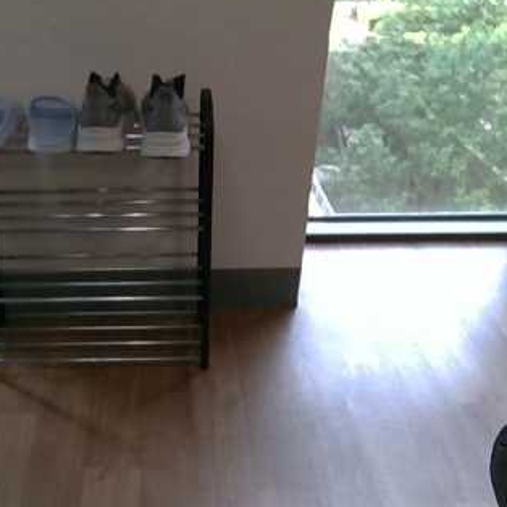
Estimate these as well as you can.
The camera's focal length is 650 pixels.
**Question:** Set the gripper width for the laced sneaker at (105, 115): how wide is it? [cm] Round it.
**Answer:** 11 centimeters

**Question:** What's the distance to the laced sneaker at (105, 115) from the camera position? [cm] Round it.
**Answer:** 119 centimeters

